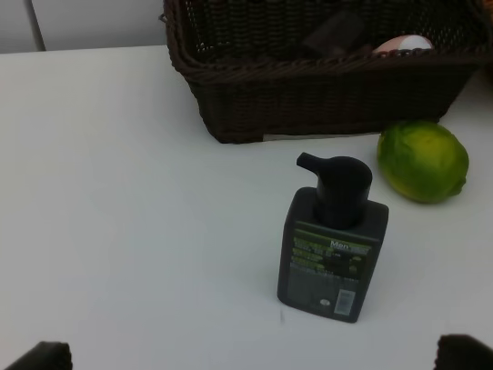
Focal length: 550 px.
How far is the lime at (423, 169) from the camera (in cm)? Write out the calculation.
True size ≈ 7.0 cm
Opposite edges: (423, 121), (423, 202)
Size in the image = 202 - 121 = 81 px
Distance from the camera = focal length * true size / size in the image = 550 * 7.0 / 81 = 47.5 cm
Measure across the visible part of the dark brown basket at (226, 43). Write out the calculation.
True size ≈ 25.9 cm
Opposite edges: (178, 71), (474, 71)
Size in the image = 474 - 178 = 296 px
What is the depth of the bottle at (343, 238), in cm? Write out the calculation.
True size ≈ 6.1 cm
Opposite edges: (285, 227), (381, 246)
Size in the image = sqrt((381 - 285)^2 + (246 - 227)^2) = 98 px
Distance from the camera = focal length * true size / size in the image = 550 * 6.1 / 98 = 34.2 cm
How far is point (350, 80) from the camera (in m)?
0.480
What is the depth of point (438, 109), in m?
0.534
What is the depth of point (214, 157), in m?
0.527
